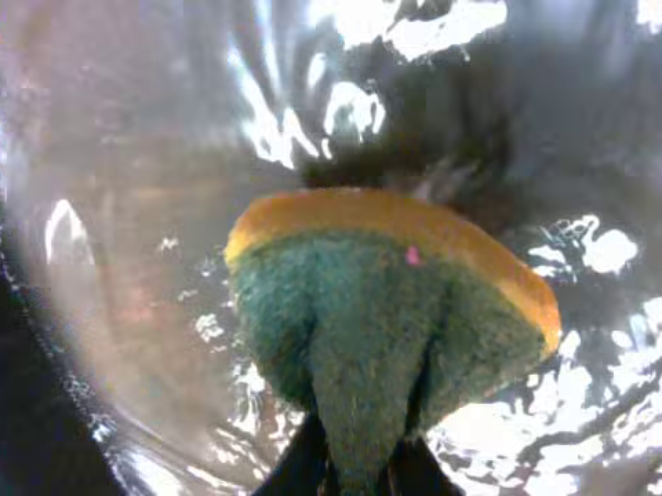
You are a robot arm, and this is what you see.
Compute the depth of the green-and-yellow sponge at pixel (388, 295) in camera coordinates. Give it in millimetres. Tell me briefly.

81 millimetres or so.

Where along the depth axis is the spot at pixel (509, 44), counting from the camera? Give it in millimetres. Answer in a sentence.

The spot at pixel (509, 44) sits about 89 millimetres away.

Estimate how far from the lens the spot at pixel (15, 287) is. Give it in millimetres. Tell me briefly.

Approximately 130 millimetres.

In this picture, how far from the camera is the spot at pixel (403, 113)? Give it in millimetres. Tell me briefly.

97 millimetres, roughly.

Answer this for the image: the spot at pixel (382, 175) closer to the camera than the spot at pixel (139, 291)?

yes

How far off is the spot at pixel (35, 321) from whoever took this picture? Give it in millimetres. Answer in a sentence.

That's 133 millimetres.

Find the distance between the spot at pixel (127, 262) and the camera. Give it in millimetres. Answer in a sentence.

I'd estimate 124 millimetres.

